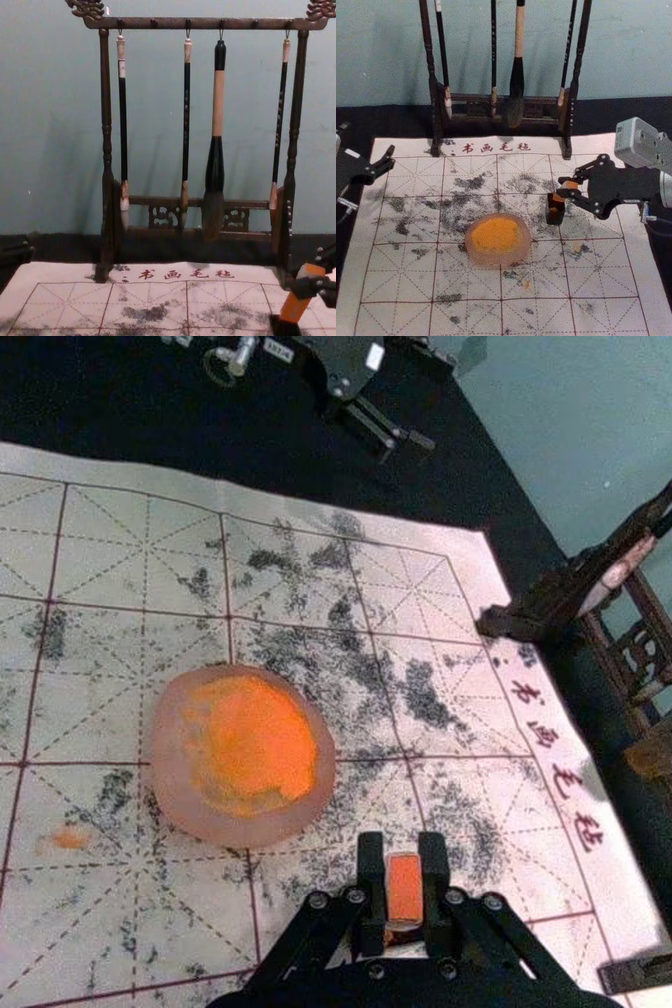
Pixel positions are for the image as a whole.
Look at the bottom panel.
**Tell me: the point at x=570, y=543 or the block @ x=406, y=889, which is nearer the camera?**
The block @ x=406, y=889.

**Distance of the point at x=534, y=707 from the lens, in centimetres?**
40.1cm.

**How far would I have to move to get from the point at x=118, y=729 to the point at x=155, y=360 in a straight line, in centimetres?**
38.1cm.

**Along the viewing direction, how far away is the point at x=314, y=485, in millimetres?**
473mm.

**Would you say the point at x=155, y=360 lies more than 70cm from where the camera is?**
No.

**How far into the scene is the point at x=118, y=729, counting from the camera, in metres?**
0.285m.

